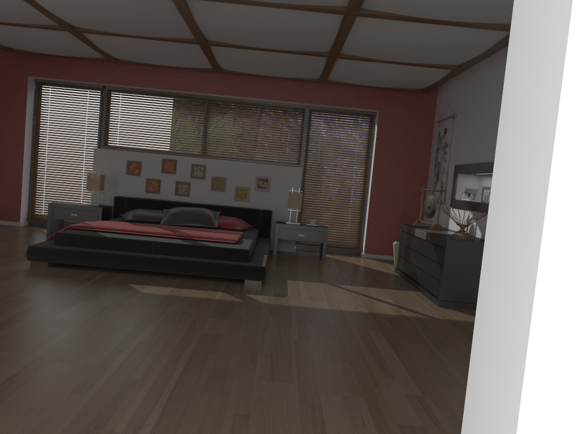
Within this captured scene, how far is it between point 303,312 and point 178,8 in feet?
9.00

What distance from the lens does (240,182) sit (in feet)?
23.0

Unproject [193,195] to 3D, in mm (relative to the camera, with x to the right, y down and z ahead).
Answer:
(-1346, -296, 7003)

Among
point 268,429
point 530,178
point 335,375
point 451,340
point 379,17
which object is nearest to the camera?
point 530,178

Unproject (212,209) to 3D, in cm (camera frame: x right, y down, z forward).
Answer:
(-104, -10, 683)

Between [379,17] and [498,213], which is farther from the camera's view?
[379,17]

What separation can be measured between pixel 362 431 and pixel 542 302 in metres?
1.52

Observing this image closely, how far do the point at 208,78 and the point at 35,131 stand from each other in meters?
2.60

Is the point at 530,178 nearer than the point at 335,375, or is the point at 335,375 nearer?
the point at 530,178

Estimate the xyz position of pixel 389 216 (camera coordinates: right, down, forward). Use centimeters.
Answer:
(144, 0, 717)

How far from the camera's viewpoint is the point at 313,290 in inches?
184

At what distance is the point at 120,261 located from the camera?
181 inches

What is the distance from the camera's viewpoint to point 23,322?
3.01m

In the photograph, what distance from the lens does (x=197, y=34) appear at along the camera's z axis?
5.01m

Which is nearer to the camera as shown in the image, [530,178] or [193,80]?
[530,178]

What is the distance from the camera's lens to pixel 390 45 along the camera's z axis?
182 inches

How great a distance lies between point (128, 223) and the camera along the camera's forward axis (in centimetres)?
573

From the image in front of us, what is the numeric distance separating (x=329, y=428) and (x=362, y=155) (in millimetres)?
5570

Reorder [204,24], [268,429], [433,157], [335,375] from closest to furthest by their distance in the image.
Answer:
[268,429] → [335,375] → [204,24] → [433,157]

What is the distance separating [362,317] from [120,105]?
503 cm

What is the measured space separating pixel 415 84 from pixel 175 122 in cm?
336

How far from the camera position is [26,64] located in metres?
6.93

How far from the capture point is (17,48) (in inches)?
258
